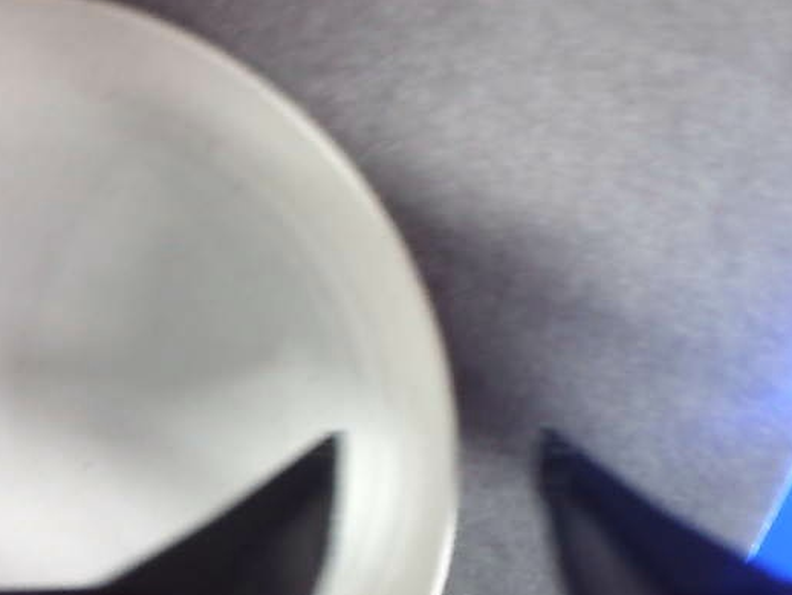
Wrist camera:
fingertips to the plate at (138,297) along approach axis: 43 millimeters
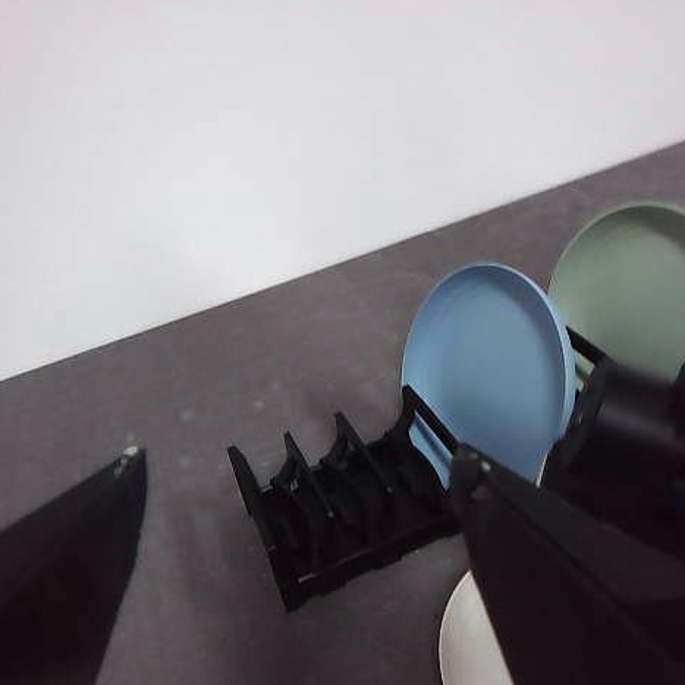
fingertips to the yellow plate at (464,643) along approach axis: 256 millimeters
